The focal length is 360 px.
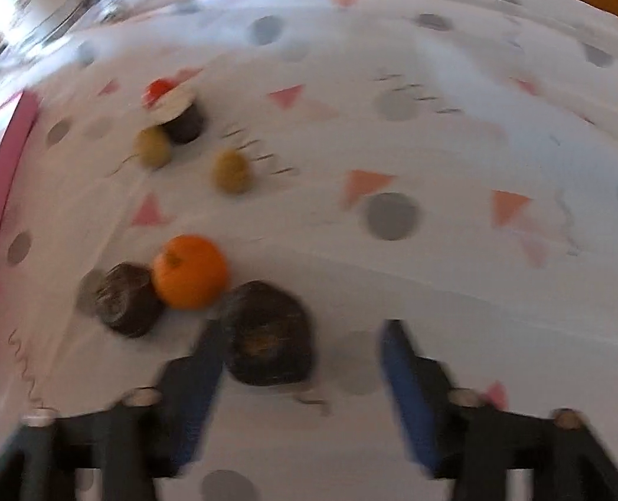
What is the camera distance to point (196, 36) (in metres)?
0.288

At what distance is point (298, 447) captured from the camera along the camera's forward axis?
15.4 centimetres

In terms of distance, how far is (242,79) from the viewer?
26.1 cm

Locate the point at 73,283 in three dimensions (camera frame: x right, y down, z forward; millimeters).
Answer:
(-158, 24, 207)

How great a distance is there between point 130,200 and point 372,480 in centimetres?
22.5

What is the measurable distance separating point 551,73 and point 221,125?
0.251m

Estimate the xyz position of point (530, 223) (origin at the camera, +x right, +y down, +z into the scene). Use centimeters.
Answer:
(12.6, -1.4, 17.9)

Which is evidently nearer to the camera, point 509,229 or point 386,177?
point 509,229

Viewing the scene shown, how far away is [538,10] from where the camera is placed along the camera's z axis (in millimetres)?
238

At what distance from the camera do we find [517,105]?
0.190 meters

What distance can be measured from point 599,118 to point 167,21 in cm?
39.2

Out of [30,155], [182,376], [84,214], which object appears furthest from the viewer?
[30,155]

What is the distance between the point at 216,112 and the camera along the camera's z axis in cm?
25.1

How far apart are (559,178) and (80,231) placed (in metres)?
0.324

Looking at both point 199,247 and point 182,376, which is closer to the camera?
point 182,376

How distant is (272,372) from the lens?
153 millimetres

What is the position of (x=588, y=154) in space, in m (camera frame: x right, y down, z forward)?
(0.169, -0.055, 0.165)

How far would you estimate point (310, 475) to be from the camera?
0.482 feet

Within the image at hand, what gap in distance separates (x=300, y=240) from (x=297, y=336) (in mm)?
62

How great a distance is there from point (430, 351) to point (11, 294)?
293 mm

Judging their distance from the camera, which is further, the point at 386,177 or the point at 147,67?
the point at 147,67

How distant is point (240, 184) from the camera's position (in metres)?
0.208

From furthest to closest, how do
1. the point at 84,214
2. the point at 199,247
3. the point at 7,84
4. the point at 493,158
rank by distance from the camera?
the point at 7,84 > the point at 84,214 > the point at 493,158 > the point at 199,247
